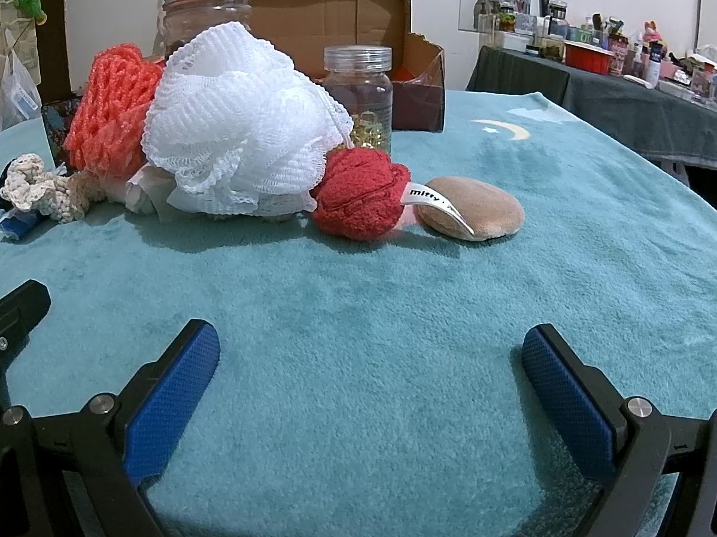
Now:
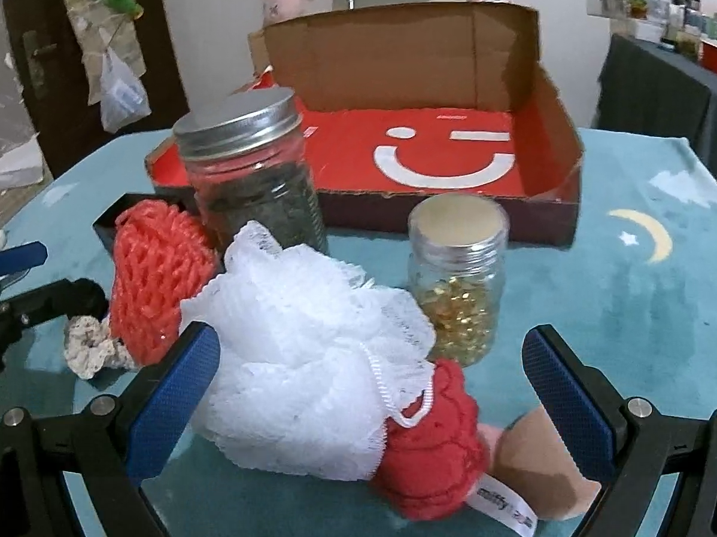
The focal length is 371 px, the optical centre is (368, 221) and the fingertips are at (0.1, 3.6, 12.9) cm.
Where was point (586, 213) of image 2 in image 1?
[453, 120]
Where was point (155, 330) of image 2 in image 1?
[119, 124]
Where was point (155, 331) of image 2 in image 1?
[119, 125]
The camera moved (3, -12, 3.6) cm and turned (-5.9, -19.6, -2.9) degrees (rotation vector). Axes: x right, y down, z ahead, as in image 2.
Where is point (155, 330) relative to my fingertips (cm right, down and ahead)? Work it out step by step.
Same point in image 1: (119, 124)
Lens distortion: too large to triangulate
Depth ~ 14.0 cm
Right of the camera ~ -9.5 cm
Down from the camera ~ 4.9 cm
Offset = (right, down, depth) - fingertips = (-9.5, 4.9, 14.0) - (0.1, 3.6, 12.9) = (-9.6, 1.3, 1.1) cm
Is that point where the fingertips would close? no
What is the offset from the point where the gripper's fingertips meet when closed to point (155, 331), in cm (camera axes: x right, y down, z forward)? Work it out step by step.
Same point in image 1: (119, 125)
Lens distortion: too large to triangulate
Depth ~ 14.1 cm
Right of the camera ~ -9.5 cm
Down from the camera ~ 4.9 cm
Offset = (right, down, depth) - fingertips = (-9.5, 4.9, 14.1) - (0.1, 3.6, 12.9) = (-9.6, 1.3, 1.2) cm
Is that point where the fingertips would close? no
